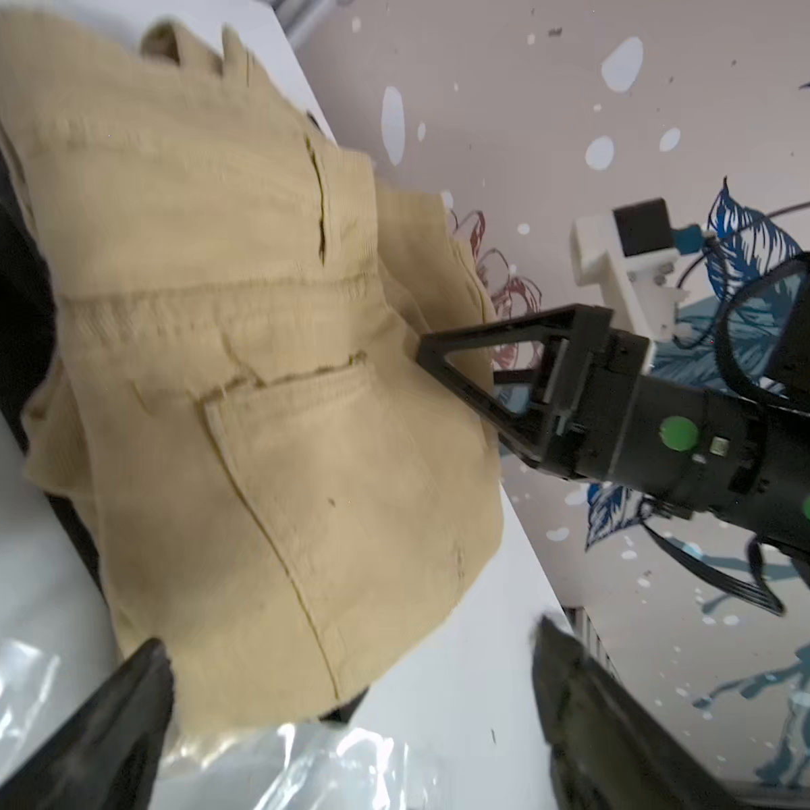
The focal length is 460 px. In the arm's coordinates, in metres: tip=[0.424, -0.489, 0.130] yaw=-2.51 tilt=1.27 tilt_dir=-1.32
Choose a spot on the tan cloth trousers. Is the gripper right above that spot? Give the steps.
Tan cloth trousers: at (273, 470)
Going straight down, the gripper lands at: (209, 672)
Gap right in the picture ≈ 0.000 m
Gap up in the picture ≈ 0.051 m
Picture right, in the arm's axes = (cos(yaw), sin(yaw)) = (cos(-2.51), sin(-2.51)) = (-0.807, -0.590)
Picture up, in the arm's axes = (-sin(yaw), cos(yaw)) = (0.590, -0.807)
Move = gap right × picture right + gap up × picture up = 0.000 × (-0.807, -0.590) + 0.051 × (0.590, -0.807) = (0.030, -0.041) m
Target = tip + move = (0.424, -0.489) + (0.030, -0.041) = (0.454, -0.530) m
Distance to move = √(0.030² + (-0.041)²) = 0.051 m
Lined up (within 0.02 m)? 0.051 ≥ 0.02, so no
